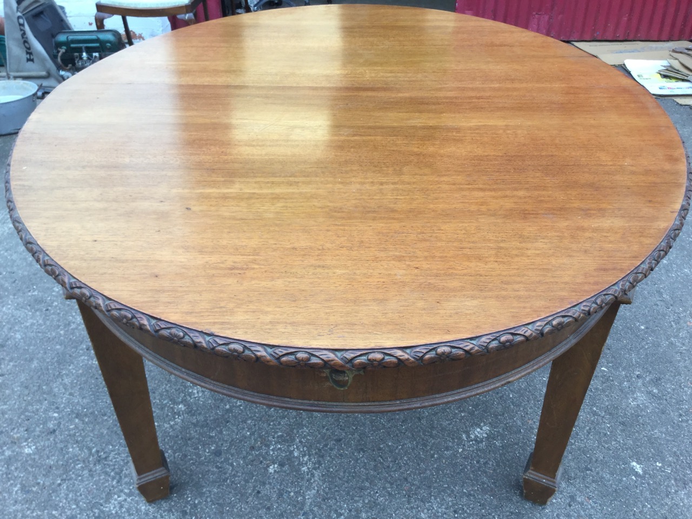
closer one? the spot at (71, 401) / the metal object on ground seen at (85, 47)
I'd say the spot at (71, 401).
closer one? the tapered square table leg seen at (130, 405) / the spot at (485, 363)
I'd say the spot at (485, 363).
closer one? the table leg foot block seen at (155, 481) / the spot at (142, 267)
I'd say the spot at (142, 267).
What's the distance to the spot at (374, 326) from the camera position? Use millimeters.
That's 1430mm.
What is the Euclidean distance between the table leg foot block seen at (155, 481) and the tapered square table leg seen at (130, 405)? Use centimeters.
Around 23.7cm, point to point.
